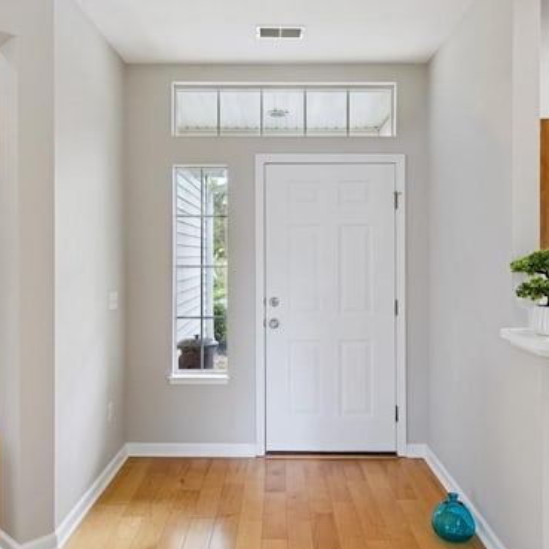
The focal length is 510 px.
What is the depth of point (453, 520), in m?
2.442
